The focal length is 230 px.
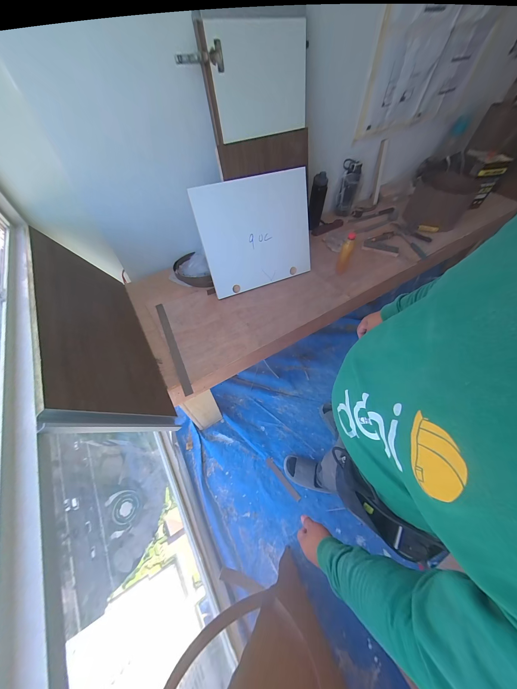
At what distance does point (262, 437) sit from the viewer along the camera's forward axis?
4.167ft

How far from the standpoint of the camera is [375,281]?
1042mm

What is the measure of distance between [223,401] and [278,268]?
809 mm

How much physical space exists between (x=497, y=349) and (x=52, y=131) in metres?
1.537

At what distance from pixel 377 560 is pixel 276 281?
933 mm

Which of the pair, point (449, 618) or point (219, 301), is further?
point (219, 301)

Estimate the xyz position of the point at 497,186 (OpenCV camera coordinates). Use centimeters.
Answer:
(174.2, -114.9, 165.9)

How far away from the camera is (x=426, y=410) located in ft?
0.637

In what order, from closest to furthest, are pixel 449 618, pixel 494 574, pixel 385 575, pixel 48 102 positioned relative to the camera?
pixel 494 574
pixel 449 618
pixel 385 575
pixel 48 102

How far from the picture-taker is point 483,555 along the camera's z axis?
0.142 meters

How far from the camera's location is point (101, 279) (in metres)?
0.918

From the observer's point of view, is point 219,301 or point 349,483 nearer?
point 349,483

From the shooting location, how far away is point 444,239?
1.195 meters

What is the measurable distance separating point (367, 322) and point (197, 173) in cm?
90.5

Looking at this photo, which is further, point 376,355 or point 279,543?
point 279,543

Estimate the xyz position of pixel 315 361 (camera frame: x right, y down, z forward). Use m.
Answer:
(0.383, 0.117, 1.541)

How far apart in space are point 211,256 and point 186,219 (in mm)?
467

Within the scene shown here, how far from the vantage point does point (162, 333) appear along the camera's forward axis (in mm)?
865

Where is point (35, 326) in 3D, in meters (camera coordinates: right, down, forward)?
(-0.491, -0.040, 0.501)

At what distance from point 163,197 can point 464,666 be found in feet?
4.875

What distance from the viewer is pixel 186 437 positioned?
4.140 feet

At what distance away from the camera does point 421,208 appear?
1264 millimetres

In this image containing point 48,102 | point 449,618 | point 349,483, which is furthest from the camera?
point 48,102
